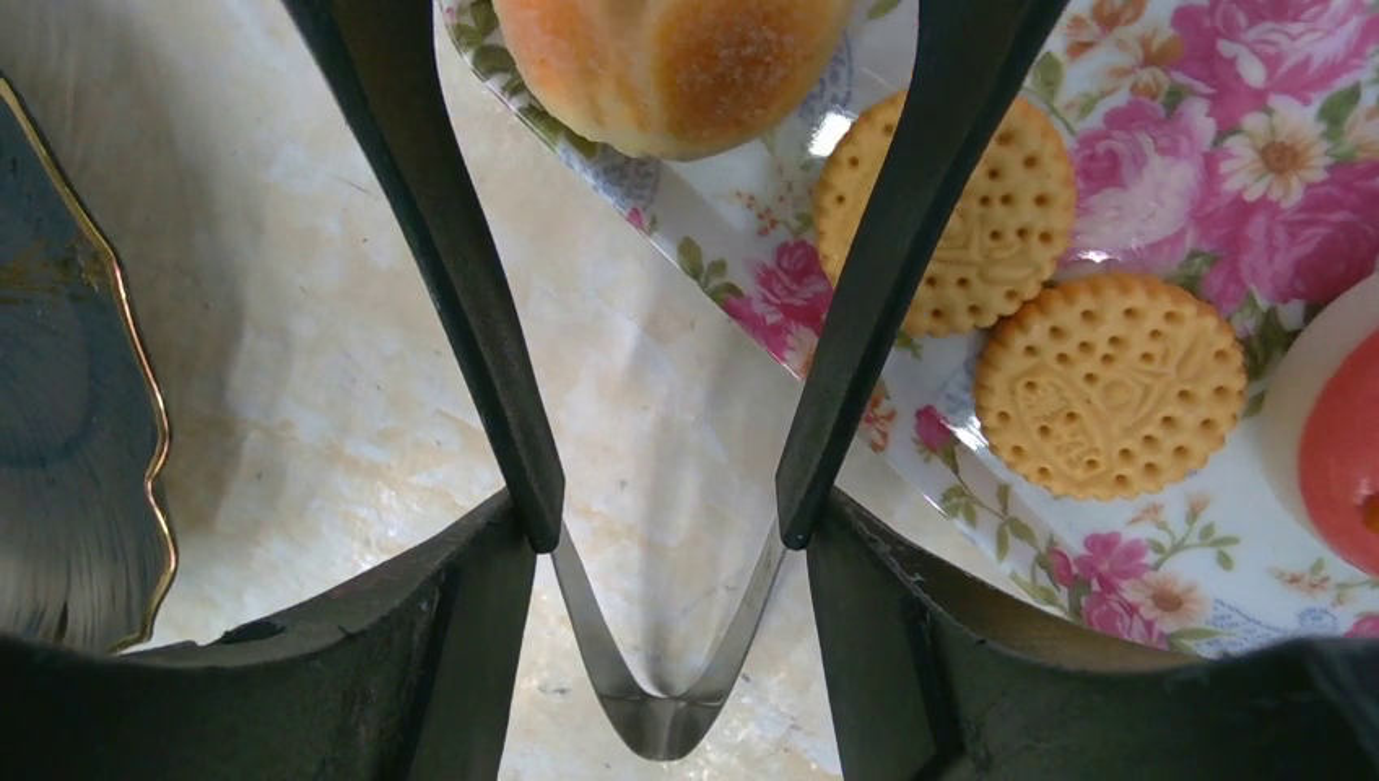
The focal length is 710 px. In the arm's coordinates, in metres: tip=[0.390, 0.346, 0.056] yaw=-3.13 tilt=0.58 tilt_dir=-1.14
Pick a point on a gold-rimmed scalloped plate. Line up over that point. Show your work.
Gold-rimmed scalloped plate: pixel (88, 549)
Going straight down, the gripper lands at: (708, 431)
Error right in the image ≈ -0.215 m
Error up in the image ≈ -0.063 m
Image right, in the arm's axes = (cos(yaw), sin(yaw)) = (cos(-3.13), sin(-3.13)) = (-1.000, -0.012)
Image up, in the arm's axes = (-sin(yaw), cos(yaw)) = (0.012, -1.000)
Move = error right × image right + error up × image up = -0.215 × (-1.000, -0.012) + (-0.063) × (0.012, -1.000) = (0.214, 0.066) m
Target = tip + move = (0.390, 0.346) + (0.214, 0.066) = (0.604, 0.412) m
Length of the move = √(0.214² + 0.066²) = 0.224 m
Already lined up (within 0.02 m)? 0.224 ≥ 0.02, so no
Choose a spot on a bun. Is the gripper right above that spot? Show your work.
Bun: pixel (667, 77)
Going straight down, the gripper lands at: (708, 431)
Error right in the image ≈ 0.002 m
Error up in the image ≈ 0.080 m
Image right, in the arm's axes = (cos(yaw), sin(yaw)) = (cos(-3.13), sin(-3.13)) = (-1.000, -0.012)
Image up, in the arm's axes = (-sin(yaw), cos(yaw)) = (0.012, -1.000)
Move = error right × image right + error up × image up = 0.002 × (-1.000, -0.012) + 0.080 × (0.012, -1.000) = (-0.001, -0.080) m
Target = tip + move = (0.390, 0.346) + (-0.001, -0.080) = (0.389, 0.266) m
Length of the move = √((-0.001)² + (-0.080)²) = 0.080 m
Lined up (within 0.02 m)? 0.080 ≥ 0.02, so no
